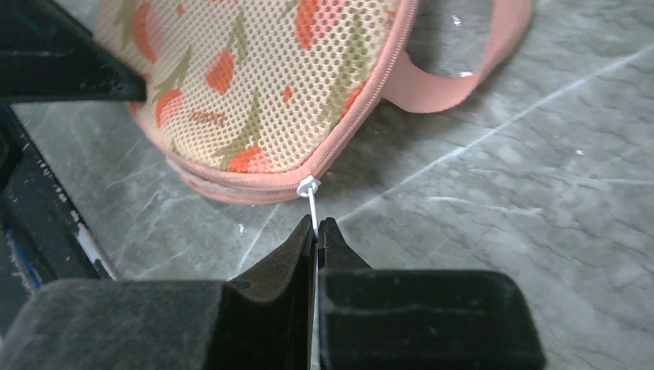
Nearer to camera: the surface at [93, 174], or the surface at [591, 92]?
Answer:
the surface at [591, 92]
Where along the depth axis is the surface at [318, 130], counting from the camera? [inches]
Answer:
5.1 inches
What depth would a depth sensor at the camera report for the surface at [12, 161]? [inches]
Answer:
11.0 inches
Can you tell how far the surface at [186, 188] is from the camera? [inches]
Answer:
8.2 inches
